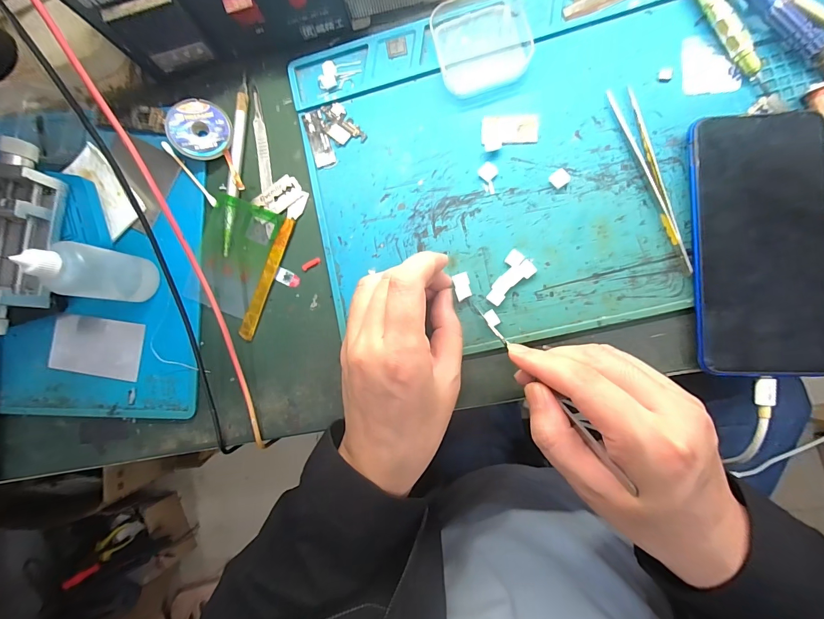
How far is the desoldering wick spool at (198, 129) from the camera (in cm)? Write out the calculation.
Edges: (164, 128), (232, 128)
Physical size across the view ≈ 5.2 cm
Size in the image = 232 - 164 = 68 px
Focal length ≈ 360 px
Depth = focal length * physical size / size in the image = 360 * 5.2 / 68 = 27.5 cm
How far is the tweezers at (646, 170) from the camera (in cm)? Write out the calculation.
Edges: (611, 91), (691, 274)
Physical size across the view ≈ 13.3 cm
Size in the image = sqrt((691 - 611)^2 + (274 - 91)^2) = 200 px
Depth = focal length * physical size / size in the image = 360 * 13.3 / 200 = 23.9 cm
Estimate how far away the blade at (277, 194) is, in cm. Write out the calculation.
Edges: (259, 206), (294, 177)
Physical size across the view ≈ 3.6 cm
Size in the image = sqrt((294 - 259)^2 + (206 - 177)^2) = 45 px
Depth = focal length * physical size / size in the image = 360 * 3.6 / 45 = 28.8 cm
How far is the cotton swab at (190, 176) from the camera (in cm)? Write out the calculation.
Edges: (162, 141), (216, 205)
Physical size across the view ≈ 6.6 cm
Size in the image = sqrt((216 - 162)^2 + (205 - 141)^2) = 84 px
Depth = focal length * physical size / size in the image = 360 * 6.6 / 84 = 28.3 cm
